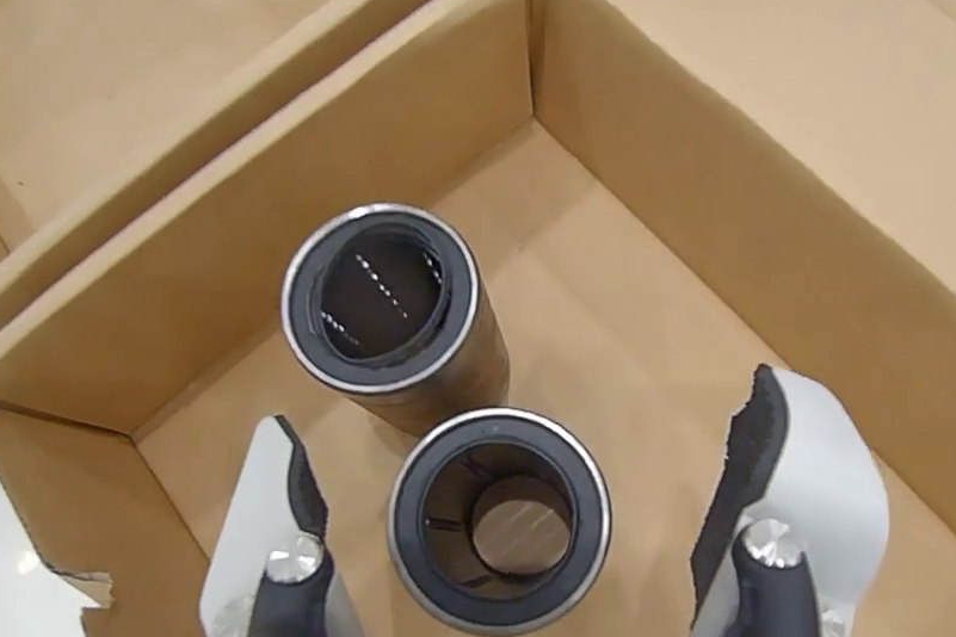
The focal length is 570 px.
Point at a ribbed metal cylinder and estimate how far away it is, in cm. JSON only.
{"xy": [388, 315], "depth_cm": 16.5}
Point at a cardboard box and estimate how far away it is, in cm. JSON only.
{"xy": [54, 0], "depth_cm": 26.7}
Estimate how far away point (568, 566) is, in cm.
12.8
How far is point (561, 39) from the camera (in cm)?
19.1
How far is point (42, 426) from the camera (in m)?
0.172
